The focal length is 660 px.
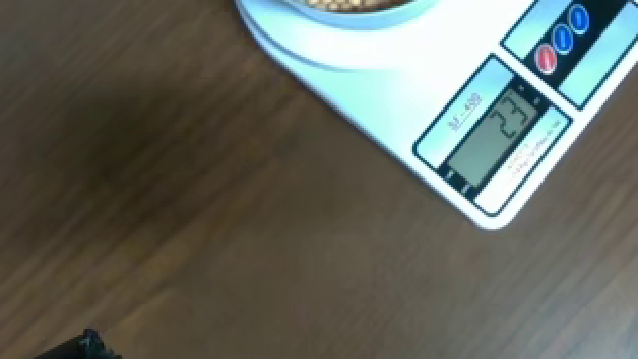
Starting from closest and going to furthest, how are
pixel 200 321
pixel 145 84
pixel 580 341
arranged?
1. pixel 580 341
2. pixel 200 321
3. pixel 145 84

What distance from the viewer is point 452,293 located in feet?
1.10

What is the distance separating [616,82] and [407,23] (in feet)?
0.38

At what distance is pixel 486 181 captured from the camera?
32.6cm

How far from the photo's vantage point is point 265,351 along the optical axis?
0.35 meters

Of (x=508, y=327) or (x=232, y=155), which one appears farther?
(x=232, y=155)

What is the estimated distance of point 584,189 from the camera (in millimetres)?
333

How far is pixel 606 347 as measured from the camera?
1.041 ft

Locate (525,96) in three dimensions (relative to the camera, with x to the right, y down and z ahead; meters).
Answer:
(0.107, -0.043, 0.329)

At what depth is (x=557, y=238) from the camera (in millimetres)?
331

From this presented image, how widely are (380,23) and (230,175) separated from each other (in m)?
0.12

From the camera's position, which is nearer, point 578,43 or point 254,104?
point 578,43

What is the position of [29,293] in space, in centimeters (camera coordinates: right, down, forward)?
(-14.6, 5.8, 37.5)

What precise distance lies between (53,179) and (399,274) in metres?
0.19

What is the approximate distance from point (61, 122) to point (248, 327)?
0.15 meters

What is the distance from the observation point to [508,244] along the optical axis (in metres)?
0.34

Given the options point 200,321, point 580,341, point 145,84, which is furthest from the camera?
point 145,84

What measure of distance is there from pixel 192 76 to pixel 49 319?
5.74 inches

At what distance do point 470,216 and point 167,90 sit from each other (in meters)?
0.18

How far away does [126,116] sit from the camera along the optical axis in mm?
384

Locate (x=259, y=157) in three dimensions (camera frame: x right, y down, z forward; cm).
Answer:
(-3.0, -1.2, 36.7)

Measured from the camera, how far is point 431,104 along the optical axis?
33.2 centimetres

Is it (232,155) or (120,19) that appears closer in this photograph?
(232,155)
